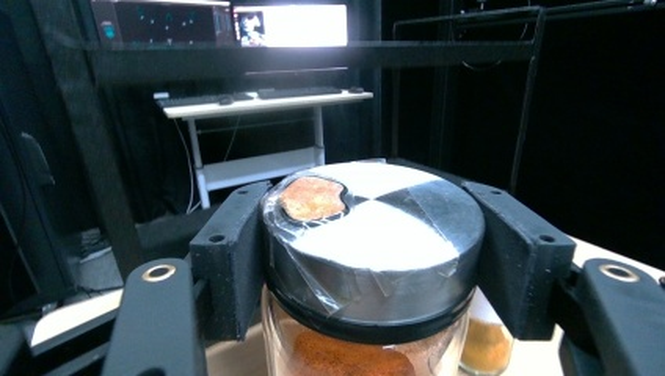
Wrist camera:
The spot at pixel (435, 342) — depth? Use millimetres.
That's 78 millimetres.
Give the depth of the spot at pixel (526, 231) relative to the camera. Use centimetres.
Somewhere near 7.4 centimetres.
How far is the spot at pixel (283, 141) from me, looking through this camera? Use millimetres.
1816 millimetres or so.
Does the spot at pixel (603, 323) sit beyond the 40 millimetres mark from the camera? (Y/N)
Y
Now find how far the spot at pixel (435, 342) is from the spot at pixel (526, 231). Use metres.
Approximately 0.032 metres.
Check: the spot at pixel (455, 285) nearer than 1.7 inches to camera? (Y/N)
N
